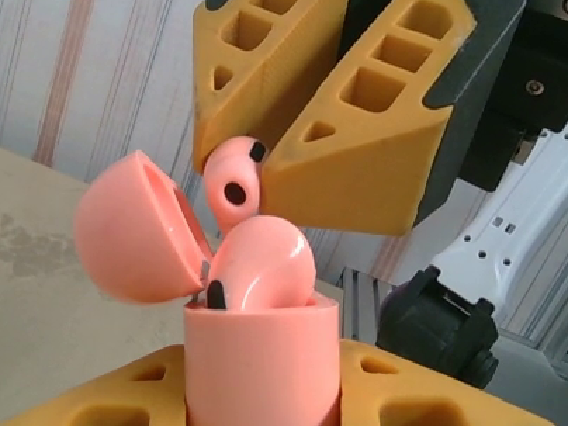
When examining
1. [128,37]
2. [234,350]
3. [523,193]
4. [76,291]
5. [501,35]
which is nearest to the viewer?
[234,350]

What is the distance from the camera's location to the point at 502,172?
167 mm

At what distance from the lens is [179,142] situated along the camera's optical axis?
2.525 feet

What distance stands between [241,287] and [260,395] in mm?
13

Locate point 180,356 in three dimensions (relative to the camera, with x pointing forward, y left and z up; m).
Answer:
(0.086, 0.016, -0.022)

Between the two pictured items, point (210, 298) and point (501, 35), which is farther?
point (501, 35)

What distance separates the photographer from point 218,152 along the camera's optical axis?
109mm

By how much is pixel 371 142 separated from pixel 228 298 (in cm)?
4.8

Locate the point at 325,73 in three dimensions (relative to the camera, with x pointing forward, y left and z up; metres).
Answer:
(0.148, -0.011, 0.038)

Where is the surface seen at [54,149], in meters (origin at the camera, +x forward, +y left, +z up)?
(0.793, 0.342, 0.094)

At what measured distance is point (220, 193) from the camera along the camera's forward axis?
0.346 ft

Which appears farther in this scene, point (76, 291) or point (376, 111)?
point (76, 291)

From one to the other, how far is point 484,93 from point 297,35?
0.044 m

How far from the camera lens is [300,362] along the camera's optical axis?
67mm

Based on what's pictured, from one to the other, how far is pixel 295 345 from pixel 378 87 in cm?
6.5

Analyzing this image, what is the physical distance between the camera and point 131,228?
0.225 ft

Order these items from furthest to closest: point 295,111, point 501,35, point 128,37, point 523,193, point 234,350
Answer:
point 128,37, point 523,193, point 295,111, point 501,35, point 234,350

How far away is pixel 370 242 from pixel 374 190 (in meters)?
0.680

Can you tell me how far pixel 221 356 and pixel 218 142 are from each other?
5.9 cm

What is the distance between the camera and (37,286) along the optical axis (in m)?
0.500

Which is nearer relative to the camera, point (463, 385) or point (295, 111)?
point (463, 385)

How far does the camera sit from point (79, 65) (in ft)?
2.457

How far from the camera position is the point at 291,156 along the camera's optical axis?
0.104 metres
